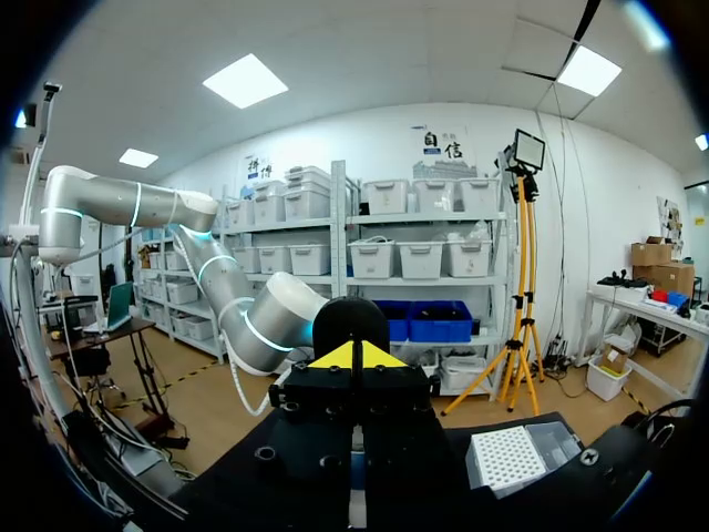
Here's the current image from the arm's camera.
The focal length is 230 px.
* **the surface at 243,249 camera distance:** 1.88 meters.
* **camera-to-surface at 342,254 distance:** 1.61 meters.
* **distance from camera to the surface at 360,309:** 0.20 meters.
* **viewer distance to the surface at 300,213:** 1.70 meters.
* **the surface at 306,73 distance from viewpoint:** 1.47 meters.
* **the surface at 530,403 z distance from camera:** 1.10 meters.
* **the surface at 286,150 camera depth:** 2.31 meters.
